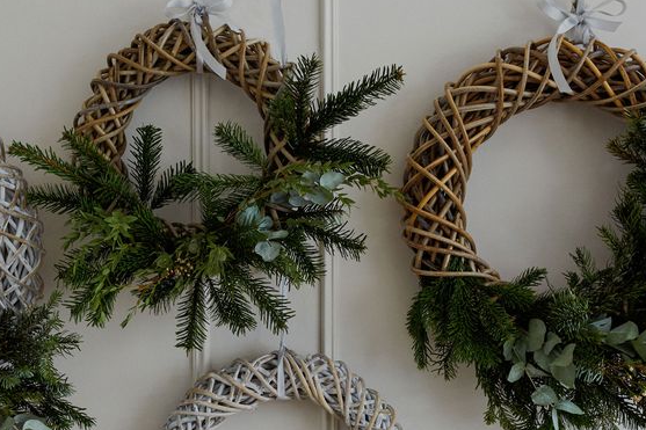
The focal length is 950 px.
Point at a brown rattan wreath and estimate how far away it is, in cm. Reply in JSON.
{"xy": [481, 119], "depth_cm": 101.0}
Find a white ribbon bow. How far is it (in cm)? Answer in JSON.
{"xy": [576, 29], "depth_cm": 103.5}
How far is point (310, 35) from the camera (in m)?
1.074
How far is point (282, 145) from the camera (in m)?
0.965
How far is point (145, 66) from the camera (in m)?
1.012
